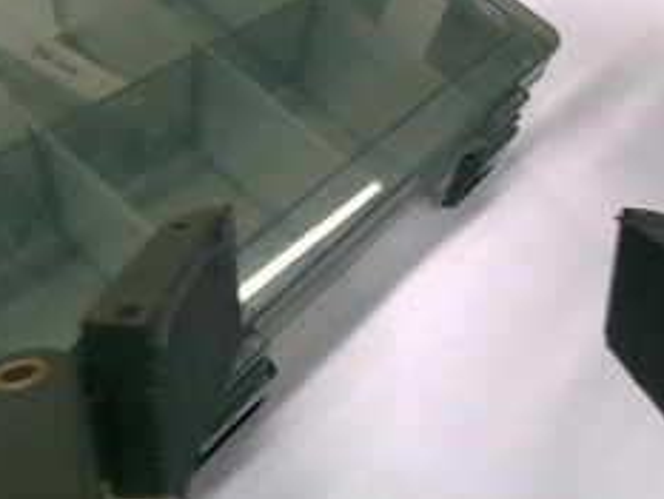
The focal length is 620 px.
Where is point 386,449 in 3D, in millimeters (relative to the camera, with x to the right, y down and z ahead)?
(14, 52, 160)

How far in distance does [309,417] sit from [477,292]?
0.068 metres

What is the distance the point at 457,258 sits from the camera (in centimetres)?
19.9

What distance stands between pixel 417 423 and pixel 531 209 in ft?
0.307

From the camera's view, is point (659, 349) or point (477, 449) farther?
point (477, 449)

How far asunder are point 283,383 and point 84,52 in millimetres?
107

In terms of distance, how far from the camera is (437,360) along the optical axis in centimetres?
17.7

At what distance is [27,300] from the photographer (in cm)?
15.9

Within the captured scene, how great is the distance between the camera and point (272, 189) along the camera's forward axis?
0.591 ft

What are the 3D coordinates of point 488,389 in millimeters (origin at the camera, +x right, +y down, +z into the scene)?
(45, 40, 176)

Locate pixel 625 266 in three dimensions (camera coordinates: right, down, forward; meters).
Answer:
(0.046, 0.003, 0.094)

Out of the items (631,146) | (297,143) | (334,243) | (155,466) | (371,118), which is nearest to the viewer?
(155,466)

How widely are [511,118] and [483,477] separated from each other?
0.106 metres

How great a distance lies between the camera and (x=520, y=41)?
19.8 centimetres

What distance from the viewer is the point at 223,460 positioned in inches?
5.90

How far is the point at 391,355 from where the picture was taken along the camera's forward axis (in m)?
0.175

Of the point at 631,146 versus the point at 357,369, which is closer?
the point at 357,369

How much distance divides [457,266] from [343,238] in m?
0.067

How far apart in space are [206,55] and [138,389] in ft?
0.378

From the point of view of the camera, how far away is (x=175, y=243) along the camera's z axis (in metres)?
0.087

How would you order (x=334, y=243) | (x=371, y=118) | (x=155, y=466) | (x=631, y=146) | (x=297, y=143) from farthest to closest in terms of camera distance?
(x=631, y=146), (x=371, y=118), (x=297, y=143), (x=334, y=243), (x=155, y=466)

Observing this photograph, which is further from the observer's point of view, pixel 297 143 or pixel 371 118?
pixel 371 118

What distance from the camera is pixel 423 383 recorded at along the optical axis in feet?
0.566
